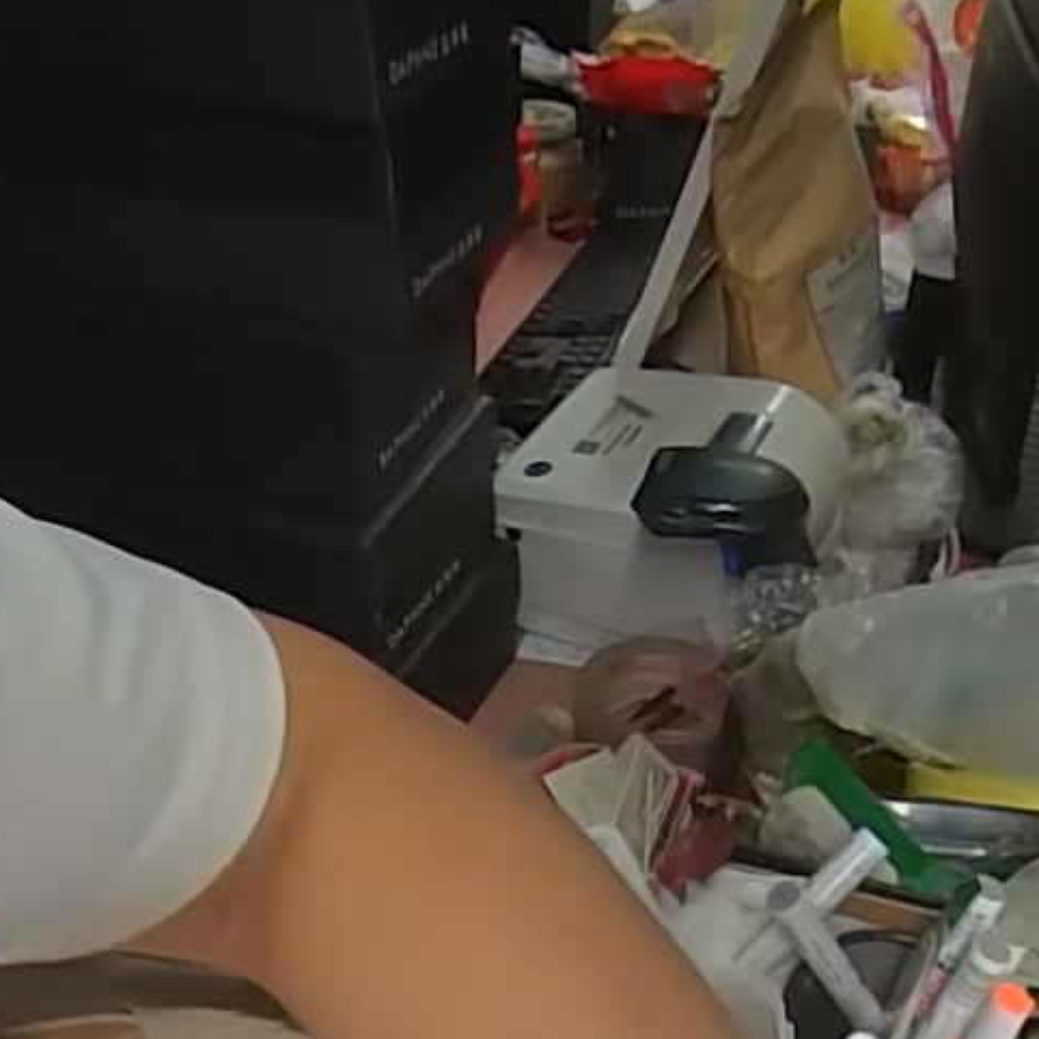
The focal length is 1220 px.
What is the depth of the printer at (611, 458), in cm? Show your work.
Endpoints: (495, 476), (846, 476)
Real span ~ 23.1 cm
Span in the image = 846 - 495 = 351 px
Distance = focal length * real span / span in the image = 1220 * 23.1 / 351 = 80.3 cm
